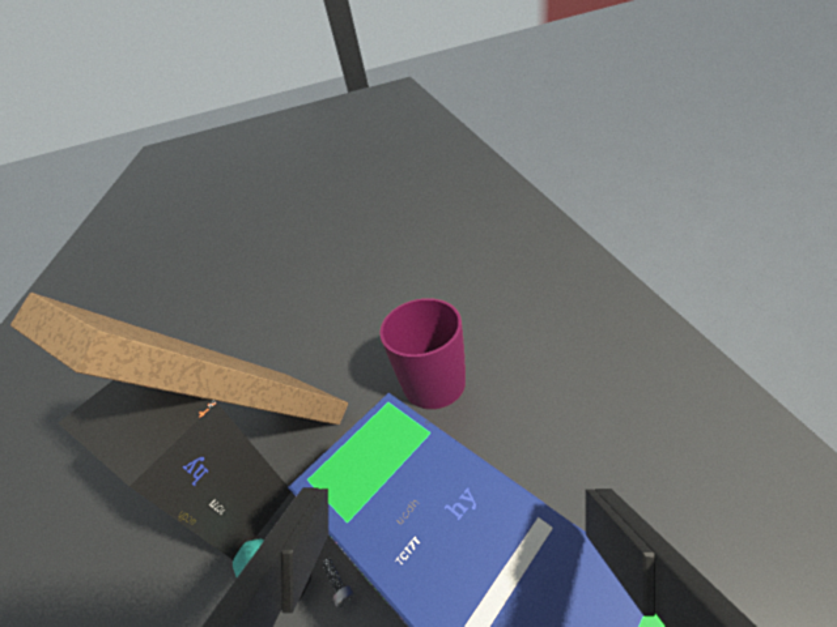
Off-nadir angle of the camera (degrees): 49
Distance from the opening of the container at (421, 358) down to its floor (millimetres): 50
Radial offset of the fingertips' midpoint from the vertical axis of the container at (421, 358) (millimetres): 134
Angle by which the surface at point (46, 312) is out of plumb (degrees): 62
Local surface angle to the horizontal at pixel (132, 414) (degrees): 0
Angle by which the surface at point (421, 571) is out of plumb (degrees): 90
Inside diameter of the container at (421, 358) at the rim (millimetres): 46
